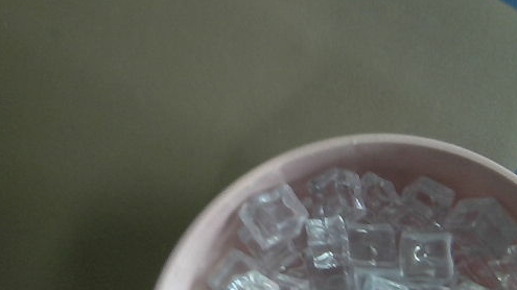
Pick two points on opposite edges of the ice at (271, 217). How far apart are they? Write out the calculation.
True span ≈ 2.9 cm
Endpoints: (249, 232), (299, 201)
Span in the image = √((299 − 249)² + (232 − 201)²) = 59 px
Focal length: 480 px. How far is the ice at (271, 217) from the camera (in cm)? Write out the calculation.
Depth = focal length × true span ÷ span in the image = 480 × 2.9 ÷ 59 = 23.6 cm
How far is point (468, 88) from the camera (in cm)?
29.8
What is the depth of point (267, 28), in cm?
29.7
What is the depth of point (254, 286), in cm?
24.1
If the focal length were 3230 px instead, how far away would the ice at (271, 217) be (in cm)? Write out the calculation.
Depth = focal length × true span ÷ span in the image = 3230 × 2.9 ÷ 59 = 158.8 cm
